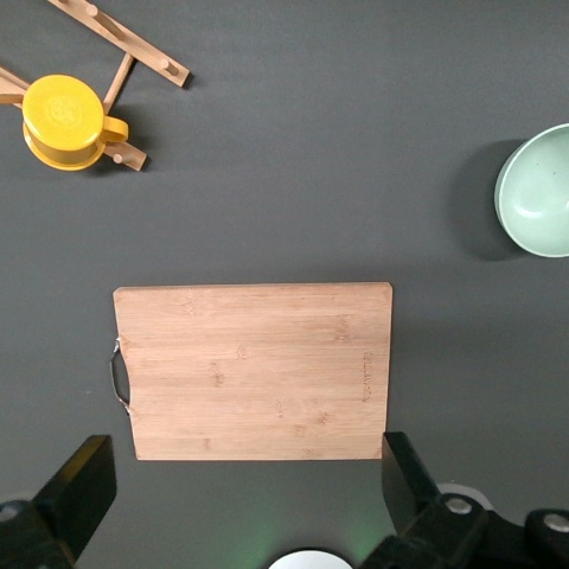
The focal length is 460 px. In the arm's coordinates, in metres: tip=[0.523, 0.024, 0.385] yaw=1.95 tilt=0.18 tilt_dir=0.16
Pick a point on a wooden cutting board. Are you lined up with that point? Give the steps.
Wooden cutting board: at (257, 372)
Spot straight below the gripper: (282, 256)
Gap right in the image ~ -0.032 m
Gap up in the image ~ -0.146 m
Image right, in the arm's axes = (cos(yaw), sin(yaw)) = (cos(1.95), sin(1.95)) = (-0.370, 0.929)
Image up, in the arm's axes = (-sin(yaw), cos(yaw)) = (-0.929, -0.370)
Move = gap right * image right + gap up * image up = -0.032 * (-0.370, 0.929) + (-0.146) * (-0.929, -0.370) = (0.147, 0.024) m
Goal = tip + move = (0.523, 0.024) + (0.147, 0.024) = (0.670, 0.048) m
Distance to move = sqrt(0.147**2 + 0.024**2) = 0.149 m
Lined up (within 0.02 m)? 0.149 >= 0.02, so no
